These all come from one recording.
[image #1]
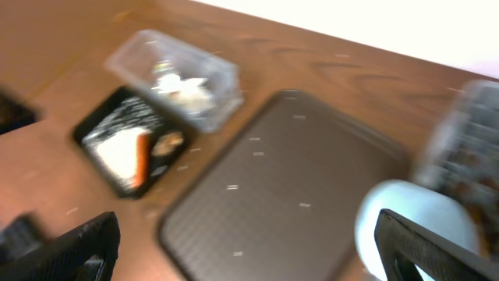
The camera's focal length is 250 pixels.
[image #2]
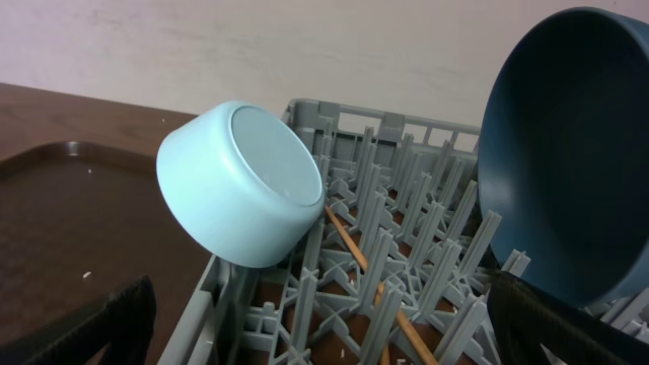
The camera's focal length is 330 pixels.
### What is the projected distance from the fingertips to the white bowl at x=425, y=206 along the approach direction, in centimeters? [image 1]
Approx. 13.1 centimetres.

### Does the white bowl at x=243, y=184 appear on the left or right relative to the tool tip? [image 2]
Pretty sure it's left.

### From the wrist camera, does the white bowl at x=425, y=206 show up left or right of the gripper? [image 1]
Right, no doubt.

